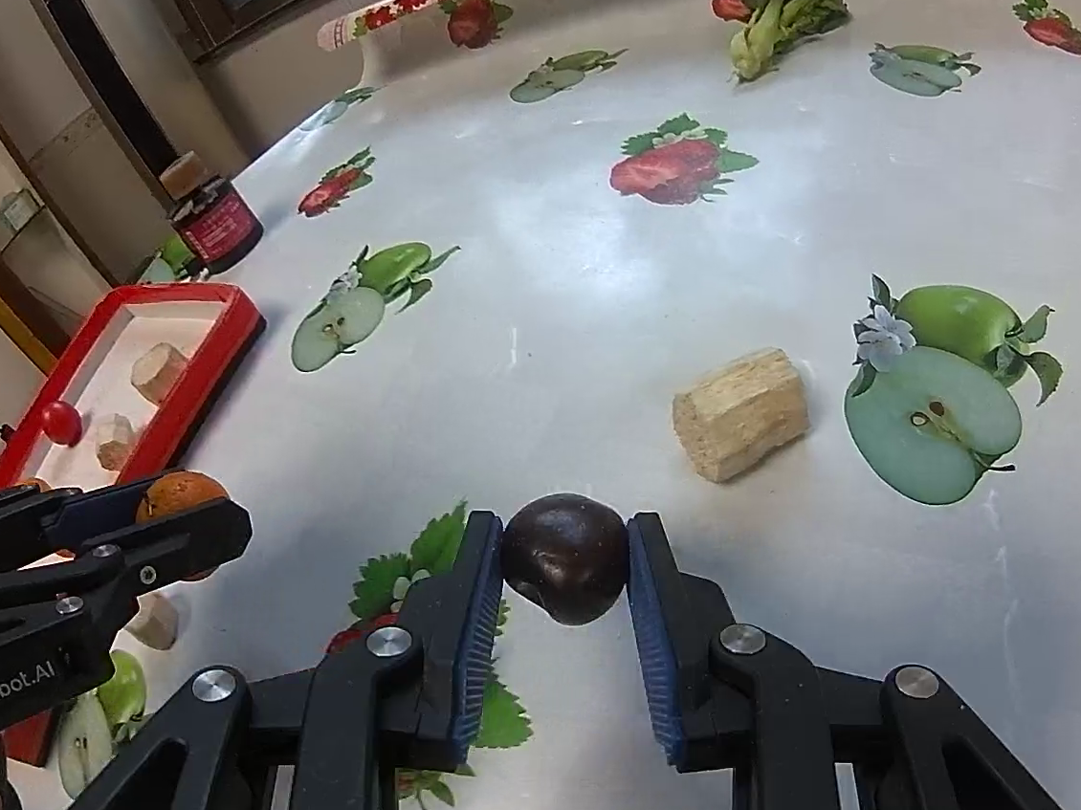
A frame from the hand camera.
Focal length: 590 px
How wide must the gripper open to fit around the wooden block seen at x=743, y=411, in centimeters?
2.9
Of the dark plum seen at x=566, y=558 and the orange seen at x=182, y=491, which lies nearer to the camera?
dark plum
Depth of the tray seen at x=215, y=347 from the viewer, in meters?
0.275
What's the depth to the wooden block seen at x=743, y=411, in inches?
6.1
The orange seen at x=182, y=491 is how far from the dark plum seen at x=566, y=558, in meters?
0.128
